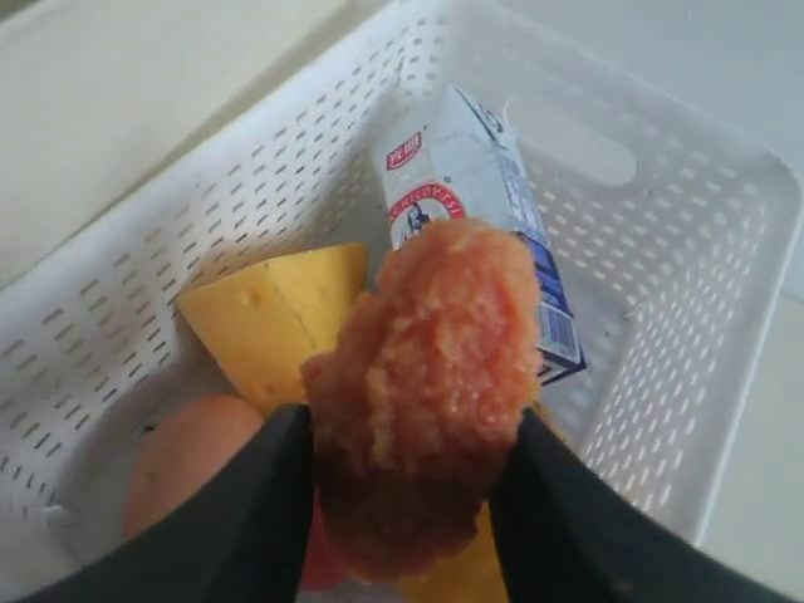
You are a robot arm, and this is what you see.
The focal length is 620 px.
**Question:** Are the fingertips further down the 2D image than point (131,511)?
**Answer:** No

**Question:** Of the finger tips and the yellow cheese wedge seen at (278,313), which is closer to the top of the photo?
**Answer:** The yellow cheese wedge seen at (278,313)

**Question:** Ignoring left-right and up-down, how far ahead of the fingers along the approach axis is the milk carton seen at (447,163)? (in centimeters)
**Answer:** 10.7 cm

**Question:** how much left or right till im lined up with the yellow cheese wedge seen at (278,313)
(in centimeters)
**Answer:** 3.5 cm to the left

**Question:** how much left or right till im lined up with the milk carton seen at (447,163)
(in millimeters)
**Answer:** 16 mm to the right

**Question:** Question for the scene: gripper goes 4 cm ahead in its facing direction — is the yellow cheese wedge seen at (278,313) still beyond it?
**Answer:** Yes

